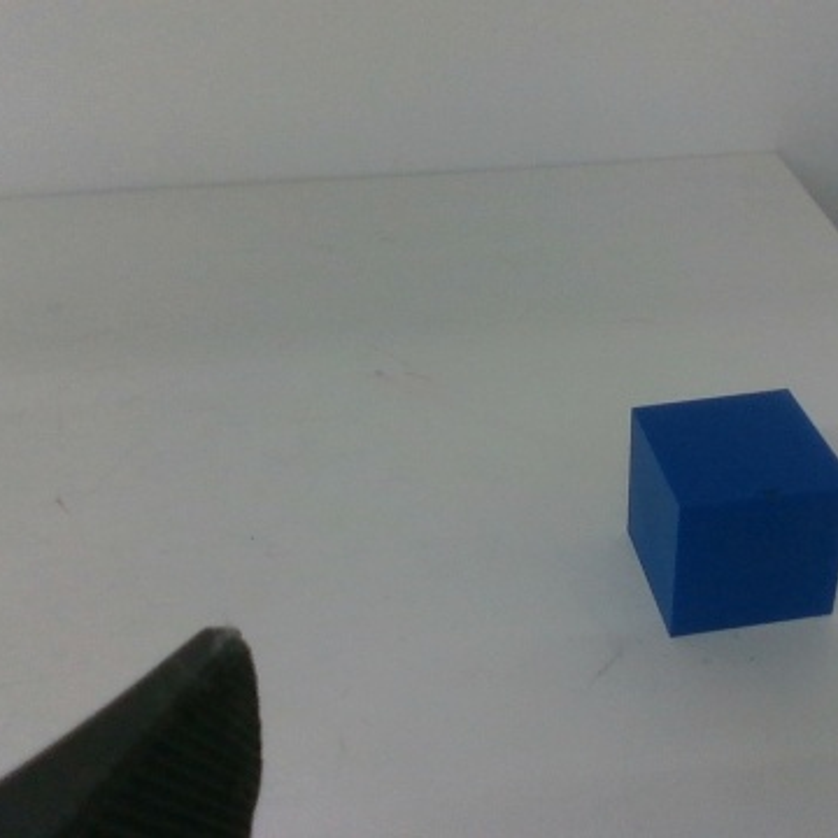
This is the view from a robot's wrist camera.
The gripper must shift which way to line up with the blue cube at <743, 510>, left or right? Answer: right
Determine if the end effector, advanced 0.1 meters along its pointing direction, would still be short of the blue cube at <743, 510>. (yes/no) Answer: yes
